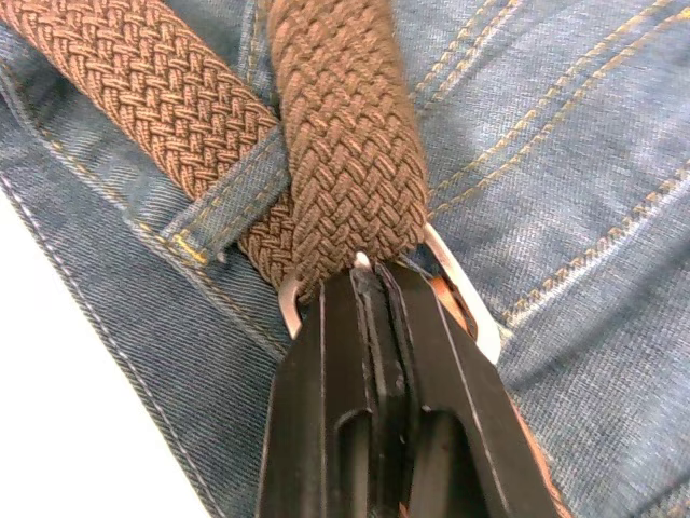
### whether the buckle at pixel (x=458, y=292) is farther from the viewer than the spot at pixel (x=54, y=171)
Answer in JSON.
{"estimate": false}

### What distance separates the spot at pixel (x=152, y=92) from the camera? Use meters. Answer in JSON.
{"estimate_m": 0.098}

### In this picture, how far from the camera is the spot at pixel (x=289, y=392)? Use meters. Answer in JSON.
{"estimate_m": 0.060}

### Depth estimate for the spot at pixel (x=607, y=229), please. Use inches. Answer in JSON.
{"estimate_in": 3.9}

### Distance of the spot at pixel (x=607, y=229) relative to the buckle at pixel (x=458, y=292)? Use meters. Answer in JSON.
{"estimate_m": 0.041}

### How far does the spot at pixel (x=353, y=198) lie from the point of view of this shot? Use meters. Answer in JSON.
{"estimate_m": 0.085}

